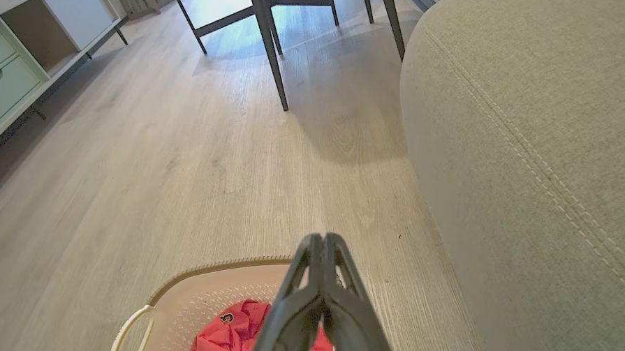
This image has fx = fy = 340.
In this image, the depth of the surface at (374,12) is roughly 140 cm.
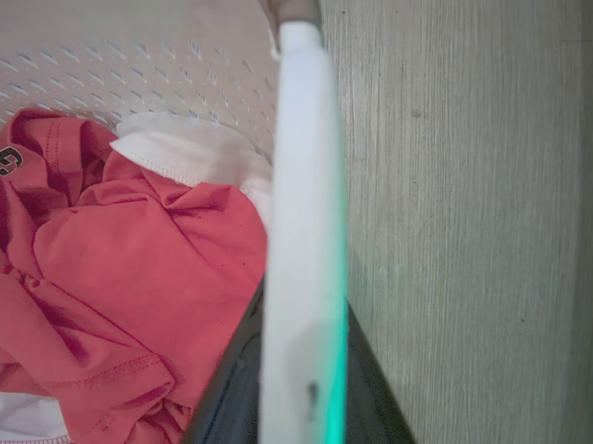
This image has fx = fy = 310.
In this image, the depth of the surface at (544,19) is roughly 20 cm.
